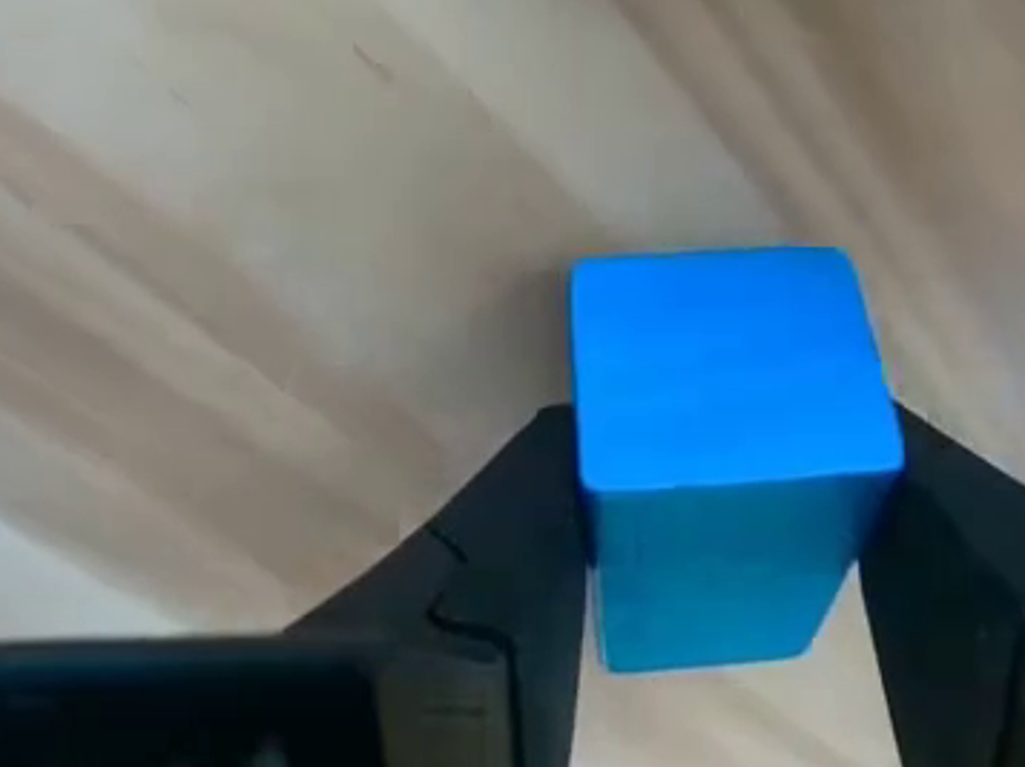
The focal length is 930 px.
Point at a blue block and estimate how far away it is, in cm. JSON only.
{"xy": [742, 455], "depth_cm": 8.4}
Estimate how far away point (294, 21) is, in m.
0.10
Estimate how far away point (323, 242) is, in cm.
10.9
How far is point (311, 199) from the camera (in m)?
0.11
